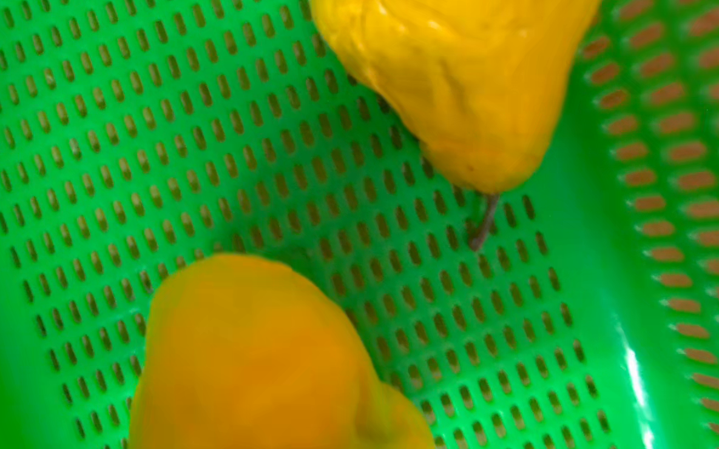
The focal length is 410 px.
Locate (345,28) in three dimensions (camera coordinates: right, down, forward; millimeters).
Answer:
(-4, -43, 100)

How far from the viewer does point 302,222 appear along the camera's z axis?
0.14 meters

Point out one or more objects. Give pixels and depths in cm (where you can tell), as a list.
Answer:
- orange-yellow pear (459,39): 9.3 cm
- bright yellow pear (263,423)

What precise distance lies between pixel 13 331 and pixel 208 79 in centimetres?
10.2

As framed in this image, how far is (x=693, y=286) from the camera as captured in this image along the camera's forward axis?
0.14m

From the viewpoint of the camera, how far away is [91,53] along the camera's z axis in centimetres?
12.5

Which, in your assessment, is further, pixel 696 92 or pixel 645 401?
pixel 645 401

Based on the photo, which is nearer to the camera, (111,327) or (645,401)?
(111,327)

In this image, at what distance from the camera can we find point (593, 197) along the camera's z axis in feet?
0.49

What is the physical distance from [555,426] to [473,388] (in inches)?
1.19

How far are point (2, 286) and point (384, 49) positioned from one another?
134 millimetres

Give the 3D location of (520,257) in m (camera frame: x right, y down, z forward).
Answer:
(0.051, 0.011, 0.148)

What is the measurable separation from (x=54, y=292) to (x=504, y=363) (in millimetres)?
153

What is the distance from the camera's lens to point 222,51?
13.3 centimetres

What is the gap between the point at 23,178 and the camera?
0.12 meters

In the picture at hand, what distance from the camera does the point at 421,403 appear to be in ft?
0.46

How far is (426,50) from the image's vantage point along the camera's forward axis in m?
0.10
